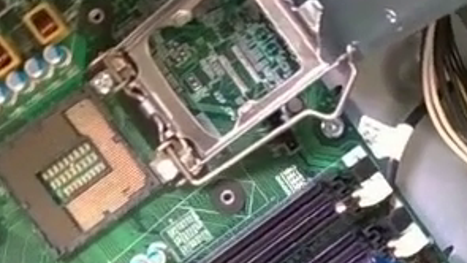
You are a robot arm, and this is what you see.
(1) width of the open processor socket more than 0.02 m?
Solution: yes
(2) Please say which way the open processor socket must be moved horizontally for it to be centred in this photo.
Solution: right
